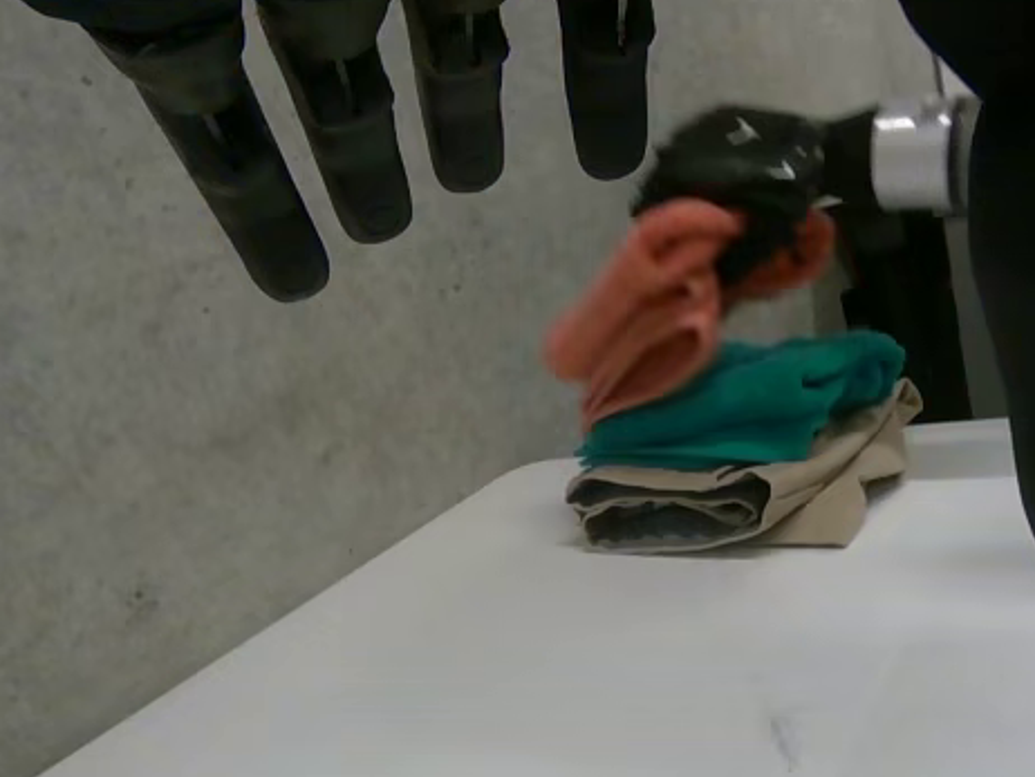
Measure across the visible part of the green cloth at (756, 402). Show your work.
True span: about 21.6 cm
Edges: (609, 416), (890, 390)
Span in the image = sqrt((890 - 609)^2 + (416 - 390)^2) = 282 px
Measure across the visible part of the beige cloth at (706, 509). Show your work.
True span: about 24.1 cm
Edges: (589, 543), (904, 454)
Span in the image = sqrt((904 - 589)^2 + (543 - 454)^2) = 327 px
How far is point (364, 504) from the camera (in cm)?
83.9
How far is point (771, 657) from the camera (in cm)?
47.3
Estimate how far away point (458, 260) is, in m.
0.95
